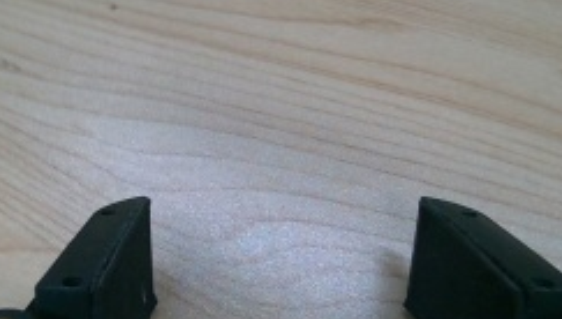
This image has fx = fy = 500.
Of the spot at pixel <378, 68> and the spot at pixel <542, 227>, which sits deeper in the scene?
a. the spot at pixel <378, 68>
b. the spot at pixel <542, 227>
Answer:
a
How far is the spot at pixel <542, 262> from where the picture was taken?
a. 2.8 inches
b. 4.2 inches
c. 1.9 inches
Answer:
a
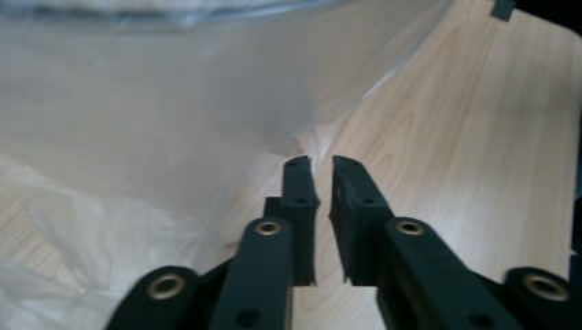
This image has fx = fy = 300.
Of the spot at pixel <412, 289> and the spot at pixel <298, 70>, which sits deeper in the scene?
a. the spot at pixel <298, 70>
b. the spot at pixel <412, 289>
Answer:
a
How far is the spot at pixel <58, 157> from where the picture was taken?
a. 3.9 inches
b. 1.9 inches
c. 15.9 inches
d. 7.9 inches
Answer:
d
